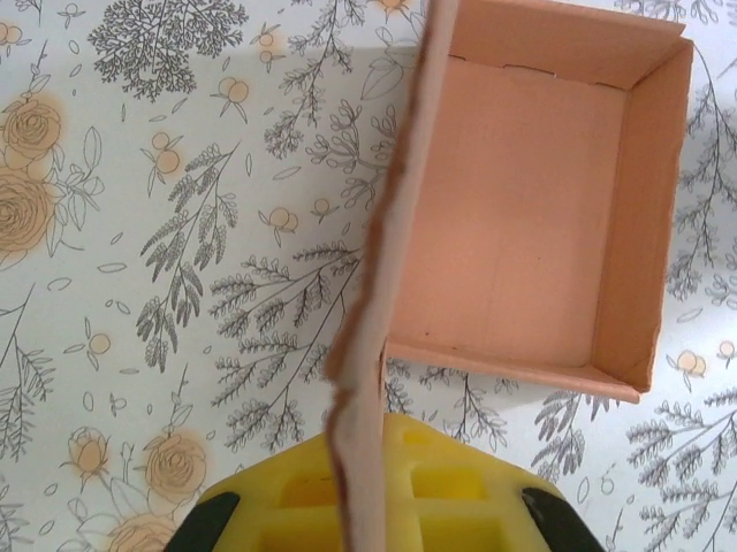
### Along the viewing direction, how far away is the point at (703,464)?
About 0.203 m.

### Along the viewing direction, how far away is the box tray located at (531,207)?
About 0.210 m.

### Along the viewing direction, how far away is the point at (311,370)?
About 0.203 m.

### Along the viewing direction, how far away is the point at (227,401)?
About 0.201 m.

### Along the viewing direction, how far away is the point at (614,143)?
About 0.212 m.

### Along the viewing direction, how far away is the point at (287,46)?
About 0.221 m.

